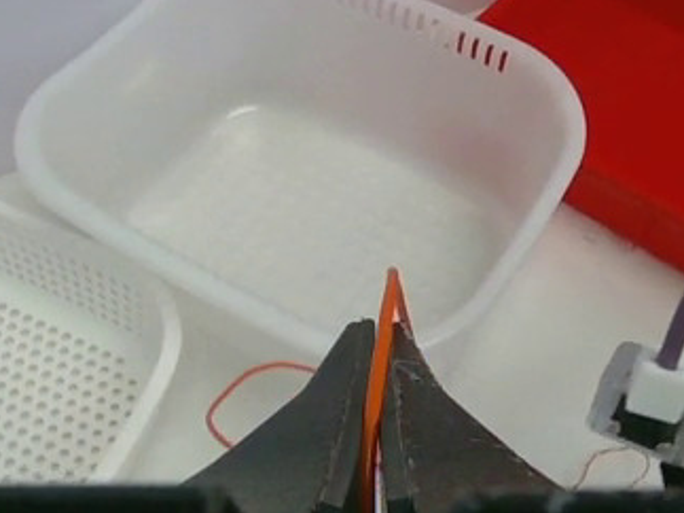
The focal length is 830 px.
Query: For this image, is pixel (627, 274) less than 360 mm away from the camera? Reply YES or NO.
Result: NO
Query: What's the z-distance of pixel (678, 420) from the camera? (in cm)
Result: 28.9
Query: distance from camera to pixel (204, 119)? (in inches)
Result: 28.4
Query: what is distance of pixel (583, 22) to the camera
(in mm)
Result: 821
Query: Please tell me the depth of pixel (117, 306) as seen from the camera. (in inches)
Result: 23.7
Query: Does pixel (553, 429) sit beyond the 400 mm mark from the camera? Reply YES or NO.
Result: YES
